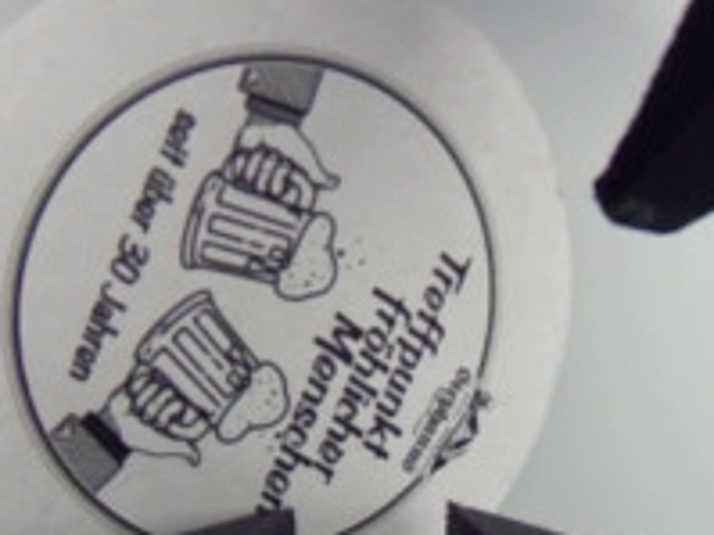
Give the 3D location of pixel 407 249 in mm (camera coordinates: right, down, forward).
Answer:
(8, -3, 125)

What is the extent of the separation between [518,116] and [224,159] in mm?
52

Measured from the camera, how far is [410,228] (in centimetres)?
12.5

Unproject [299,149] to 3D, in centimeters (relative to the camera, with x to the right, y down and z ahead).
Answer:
(-0.8, -1.7, 11.8)

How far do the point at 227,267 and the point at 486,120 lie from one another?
0.164ft

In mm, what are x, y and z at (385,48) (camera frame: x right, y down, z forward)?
(4, -34, 124)

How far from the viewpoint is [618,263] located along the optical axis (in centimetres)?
14.4

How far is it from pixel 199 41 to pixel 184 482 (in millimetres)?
62

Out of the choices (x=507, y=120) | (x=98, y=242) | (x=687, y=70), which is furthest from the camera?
(x=507, y=120)

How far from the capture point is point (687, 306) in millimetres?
152

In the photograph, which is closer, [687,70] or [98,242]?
[687,70]

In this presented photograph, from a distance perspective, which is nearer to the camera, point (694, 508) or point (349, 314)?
point (349, 314)

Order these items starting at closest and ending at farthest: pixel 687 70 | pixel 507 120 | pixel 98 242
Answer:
1. pixel 687 70
2. pixel 98 242
3. pixel 507 120

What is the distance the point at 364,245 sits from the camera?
0.122m

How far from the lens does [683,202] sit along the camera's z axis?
0.227 feet

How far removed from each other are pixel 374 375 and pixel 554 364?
3.5 centimetres

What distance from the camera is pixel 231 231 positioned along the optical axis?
11.3 centimetres

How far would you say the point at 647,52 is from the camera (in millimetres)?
150

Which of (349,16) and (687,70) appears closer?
(687,70)

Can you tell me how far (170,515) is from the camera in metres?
0.108

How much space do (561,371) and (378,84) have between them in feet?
0.190

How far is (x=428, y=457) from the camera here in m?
0.126
